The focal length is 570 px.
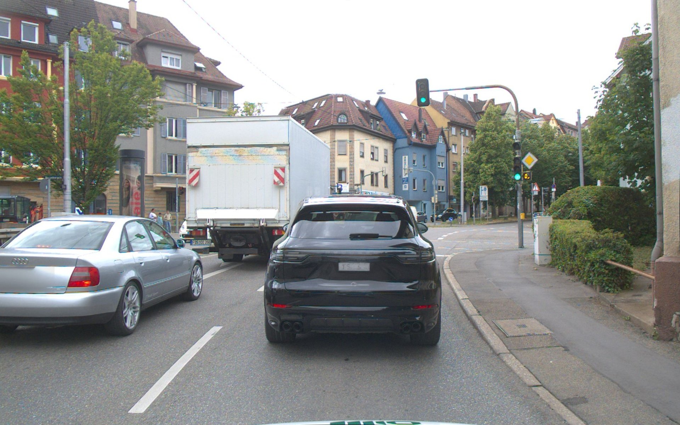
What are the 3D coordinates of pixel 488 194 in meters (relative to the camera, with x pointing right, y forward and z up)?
(15.82, 63.24, 1.47)

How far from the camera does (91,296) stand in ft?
19.8

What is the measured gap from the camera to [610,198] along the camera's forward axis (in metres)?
16.0

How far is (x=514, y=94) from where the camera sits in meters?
20.1

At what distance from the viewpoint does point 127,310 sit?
6.78m

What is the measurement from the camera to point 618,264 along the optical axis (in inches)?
323

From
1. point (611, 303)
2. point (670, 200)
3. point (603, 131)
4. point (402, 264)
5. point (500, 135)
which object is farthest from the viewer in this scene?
point (500, 135)

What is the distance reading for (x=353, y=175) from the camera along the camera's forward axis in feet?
227

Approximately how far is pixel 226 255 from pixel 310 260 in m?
9.90

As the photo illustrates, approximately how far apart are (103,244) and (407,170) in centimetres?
5784

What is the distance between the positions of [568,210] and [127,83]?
902 inches

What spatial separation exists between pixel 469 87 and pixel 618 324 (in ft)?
51.6

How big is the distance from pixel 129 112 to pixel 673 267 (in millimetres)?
26372

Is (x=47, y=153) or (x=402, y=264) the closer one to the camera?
(x=402, y=264)

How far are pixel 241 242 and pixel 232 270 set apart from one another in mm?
709

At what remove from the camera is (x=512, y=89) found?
66.1 feet

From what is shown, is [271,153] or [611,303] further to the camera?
[271,153]

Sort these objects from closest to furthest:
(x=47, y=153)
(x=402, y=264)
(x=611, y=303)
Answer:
(x=402, y=264), (x=611, y=303), (x=47, y=153)

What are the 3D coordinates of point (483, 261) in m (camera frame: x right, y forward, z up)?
(3.48, 14.41, -1.26)

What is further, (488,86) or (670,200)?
(488,86)

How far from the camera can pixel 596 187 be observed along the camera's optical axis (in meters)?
16.1

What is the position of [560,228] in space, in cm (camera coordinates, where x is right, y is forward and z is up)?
(429, 1141, -36)

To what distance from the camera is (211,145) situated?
44.5 ft
